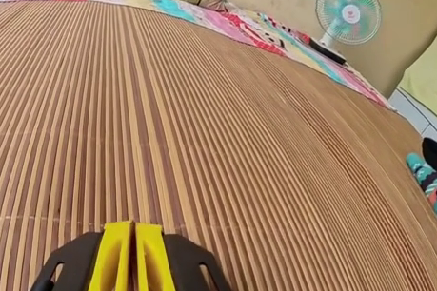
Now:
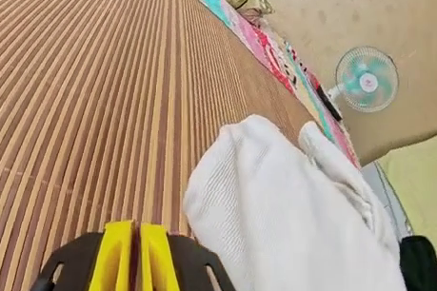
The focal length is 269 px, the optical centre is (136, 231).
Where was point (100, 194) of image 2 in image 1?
[89, 212]
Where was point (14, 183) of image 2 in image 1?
[4, 226]
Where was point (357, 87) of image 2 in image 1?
[343, 23]
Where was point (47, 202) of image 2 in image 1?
[36, 234]
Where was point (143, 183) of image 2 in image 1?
[133, 188]
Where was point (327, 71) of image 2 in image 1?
[310, 22]
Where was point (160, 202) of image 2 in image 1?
[156, 199]
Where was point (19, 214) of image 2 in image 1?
[13, 251]
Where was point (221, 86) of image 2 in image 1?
[199, 75]
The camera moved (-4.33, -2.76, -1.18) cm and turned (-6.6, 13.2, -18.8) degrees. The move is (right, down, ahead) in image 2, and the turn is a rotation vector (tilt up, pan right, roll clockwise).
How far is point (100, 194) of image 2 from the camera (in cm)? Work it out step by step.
Same point in image 1: (89, 212)
Lens distortion: small
With the camera's turn undone = (89, 212) rotated by (6.6, -13.2, 18.8) degrees = (36, 152)
Parallax in x = 36 - 100 = -64 px
Pixels from centre = 36 - 136 = -100 px
Depth = (focal length * move right - pixels from centre * move ahead) / parallax = (269 * (-4.33) - (-100) * (-1.18)) / (-64) = (-1164.77 - 118) / (-64) = -1282.77 / (-64) = 20.0 cm
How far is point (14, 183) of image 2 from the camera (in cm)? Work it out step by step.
Same point in image 1: (4, 226)
Lens distortion: too large to triangulate
Estimated depth ≈ 16.4 cm
